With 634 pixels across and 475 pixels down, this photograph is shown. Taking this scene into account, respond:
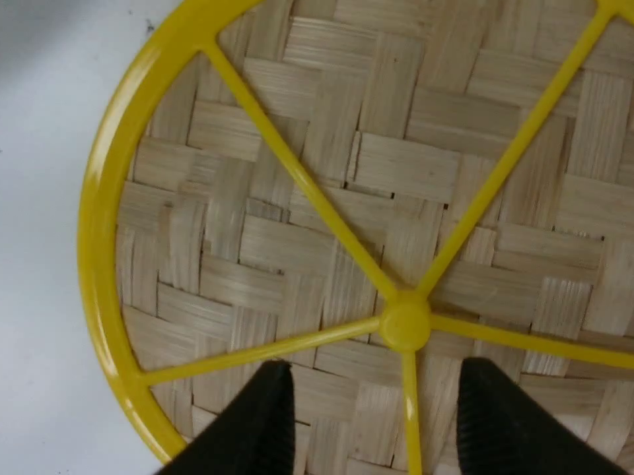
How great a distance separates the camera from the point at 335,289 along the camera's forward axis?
0.584ft

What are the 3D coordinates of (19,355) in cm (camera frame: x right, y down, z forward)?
(-11.5, 4.6, 24.1)

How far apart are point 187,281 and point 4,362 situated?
3.97 inches

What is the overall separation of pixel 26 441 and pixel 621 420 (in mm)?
223

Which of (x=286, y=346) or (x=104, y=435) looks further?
(x=104, y=435)

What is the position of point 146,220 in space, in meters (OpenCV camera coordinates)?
(-0.055, -0.006, 0.197)

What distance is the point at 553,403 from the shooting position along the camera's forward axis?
176 millimetres

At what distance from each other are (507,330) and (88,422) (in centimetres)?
16.7

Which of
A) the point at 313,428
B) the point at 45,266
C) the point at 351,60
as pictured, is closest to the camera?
the point at 351,60

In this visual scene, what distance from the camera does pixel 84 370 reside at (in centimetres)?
23.6

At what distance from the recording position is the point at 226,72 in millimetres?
182

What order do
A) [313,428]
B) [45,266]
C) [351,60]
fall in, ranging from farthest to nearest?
1. [45,266]
2. [313,428]
3. [351,60]

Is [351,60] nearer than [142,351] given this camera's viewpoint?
Yes

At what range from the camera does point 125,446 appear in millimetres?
240

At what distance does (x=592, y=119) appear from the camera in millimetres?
163

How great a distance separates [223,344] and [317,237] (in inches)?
1.92

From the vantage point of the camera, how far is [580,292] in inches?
6.59

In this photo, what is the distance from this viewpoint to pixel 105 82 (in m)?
0.212

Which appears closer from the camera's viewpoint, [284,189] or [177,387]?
[284,189]

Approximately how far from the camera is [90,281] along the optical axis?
208mm

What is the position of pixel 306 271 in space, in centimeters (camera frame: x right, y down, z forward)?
(-0.3, 1.0, 17.9)

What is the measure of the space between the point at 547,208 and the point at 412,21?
65 millimetres

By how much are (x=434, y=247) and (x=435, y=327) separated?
0.076 ft
